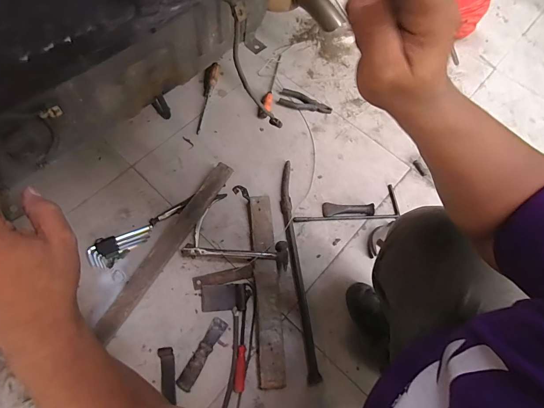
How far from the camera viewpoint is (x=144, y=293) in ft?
2.33

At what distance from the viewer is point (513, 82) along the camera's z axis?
1162 millimetres

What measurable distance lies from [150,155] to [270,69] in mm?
509

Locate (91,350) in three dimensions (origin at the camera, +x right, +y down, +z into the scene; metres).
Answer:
(-0.146, 0.118, 0.238)

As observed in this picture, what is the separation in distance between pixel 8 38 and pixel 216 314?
67.0 cm

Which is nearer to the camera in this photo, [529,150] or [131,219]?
[529,150]

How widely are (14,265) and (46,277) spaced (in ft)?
0.07

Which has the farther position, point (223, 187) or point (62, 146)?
point (223, 187)

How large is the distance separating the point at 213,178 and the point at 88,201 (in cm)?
33.8

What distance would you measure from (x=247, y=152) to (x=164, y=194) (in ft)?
0.91

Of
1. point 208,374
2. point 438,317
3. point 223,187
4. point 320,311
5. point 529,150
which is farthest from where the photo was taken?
point 223,187

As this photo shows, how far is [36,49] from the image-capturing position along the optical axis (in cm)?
20.2

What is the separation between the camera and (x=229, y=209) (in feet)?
2.79

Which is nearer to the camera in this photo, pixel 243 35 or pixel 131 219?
pixel 243 35

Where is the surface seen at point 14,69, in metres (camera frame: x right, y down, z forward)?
(-0.180, -0.094, 0.203)

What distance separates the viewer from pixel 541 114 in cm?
112.9

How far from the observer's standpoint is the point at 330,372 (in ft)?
2.33

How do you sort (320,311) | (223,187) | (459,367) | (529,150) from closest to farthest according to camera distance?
(459,367)
(529,150)
(320,311)
(223,187)

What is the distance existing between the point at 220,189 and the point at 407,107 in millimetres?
645

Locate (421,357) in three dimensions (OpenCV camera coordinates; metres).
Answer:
(0.169, 0.175, 0.364)

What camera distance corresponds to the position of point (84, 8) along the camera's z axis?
8.21 inches

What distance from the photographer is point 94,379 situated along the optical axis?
0.762 feet

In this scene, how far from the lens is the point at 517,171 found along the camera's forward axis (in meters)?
0.30
